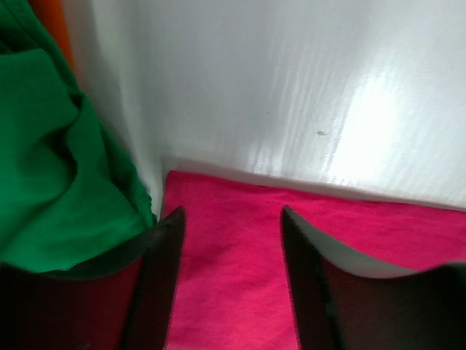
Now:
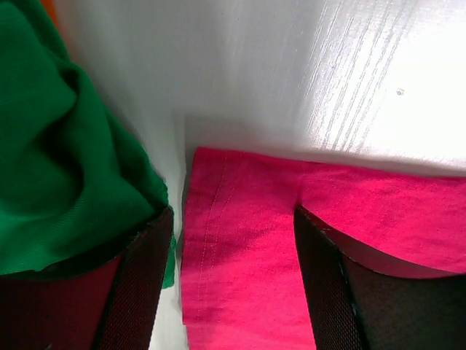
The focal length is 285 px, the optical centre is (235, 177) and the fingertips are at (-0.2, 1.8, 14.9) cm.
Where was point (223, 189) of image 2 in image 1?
[191, 206]
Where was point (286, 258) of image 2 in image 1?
[251, 275]
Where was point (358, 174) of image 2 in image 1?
[297, 196]
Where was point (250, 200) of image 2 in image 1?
[214, 217]
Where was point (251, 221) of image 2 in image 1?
[217, 236]
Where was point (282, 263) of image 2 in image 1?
[247, 280]
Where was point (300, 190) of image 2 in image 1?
[254, 209]
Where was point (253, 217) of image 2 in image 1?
[219, 233]
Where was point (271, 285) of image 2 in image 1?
[239, 303]
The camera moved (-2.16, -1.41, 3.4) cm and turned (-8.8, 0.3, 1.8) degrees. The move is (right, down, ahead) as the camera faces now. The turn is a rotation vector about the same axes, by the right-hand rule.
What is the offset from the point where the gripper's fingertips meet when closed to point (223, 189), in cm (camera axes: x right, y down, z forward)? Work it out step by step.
In image 1: (191, 206)
Lens distortion: small
With the camera's turn undone = (191, 206) rotated by (8.8, -0.3, -1.8) degrees = (190, 164)
Shift in x = 190 − 223 = -33 px
Pixels from centre = 190 − 235 = -45 px
Depth = (focal length × move right − pixels from centre × move ahead) / shift = (285 × (-2.16) − (-45) × 3.4) / (-33) = (-615.6 − (-153)) / (-33) = -462.6 / (-33) = 14.0 cm
Right of the camera = (x − centre x) × depth / focal length = (223 − 235) × 14.0 / 285 = -0.6 cm
Down from the camera = (y − centre y) × depth / focal length = (189 − 177) × 14.0 / 285 = 0.6 cm
From the fingertips = (right, down, depth) − fingertips = (-0.6, 0.6, 14.0) − (-0.2, 1.8, 14.9) = (-0.4, -1.2, -0.9) cm
Would closing now pinch that exact spot? maybe
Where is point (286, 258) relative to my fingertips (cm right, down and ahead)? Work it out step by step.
In image 1: (251, 275)
Lens distortion: small
With the camera's turn undone = (251, 275) rotated by (8.8, -0.3, -1.8) degrees = (251, 228)
Shift in x = 251 − 286 = -35 px
Pixels from centre = 251 − 235 = 16 px
Depth = (focal length × move right − pixels from centre × move ahead) / shift = (285 × (-2.16) − 16 × 3.4) / (-35) = (-615.6 − 54.4) / (-35) = -670 / (-35) = 19.1 cm
Right of the camera = (x − centre x) × depth / focal length = (286 − 235) × 19.1 / 285 = 3.4 cm
Down from the camera = (y − centre y) × depth / focal length = (258 − 177) × 19.1 / 285 = 5.4 cm
From the fingertips = (right, down, depth) − fingertips = (3.4, 5.4, 19.1) − (-0.2, 1.8, 14.9) = (3.6, 3.6, 4.2) cm
Would closing now pinch that exact spot? no
